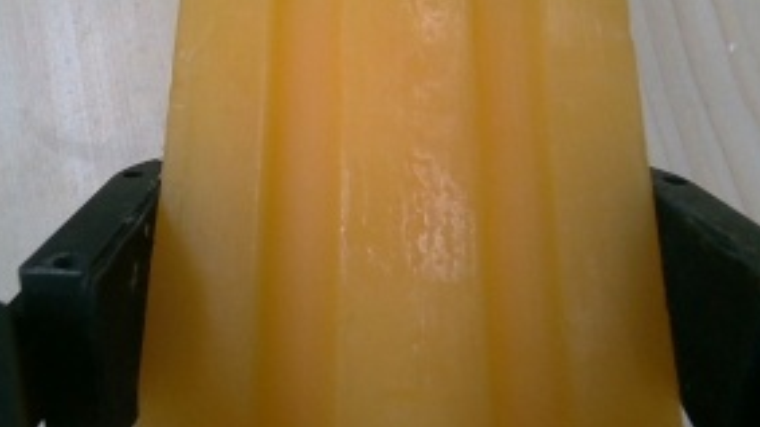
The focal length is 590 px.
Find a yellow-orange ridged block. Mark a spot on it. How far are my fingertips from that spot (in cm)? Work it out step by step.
Where the fingertips would meet: pixel (380, 181), depth ≈ 11.2 cm
Yellow-orange ridged block: pixel (409, 315), depth ≈ 7.2 cm
Forward = object depth − fingertip depth = 7.2 − 11.2 = -4.0 cm
Right of the fingertips ≈ 0.0 cm
Down from the fingertips ≈ 1.4 cm
Distance = √(forward² + right² + down²) = √((-4.0)² + 0.0² + 1.4²) = 4.2 cm
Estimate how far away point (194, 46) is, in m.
0.081
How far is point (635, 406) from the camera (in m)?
0.071
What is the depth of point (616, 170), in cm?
7.7
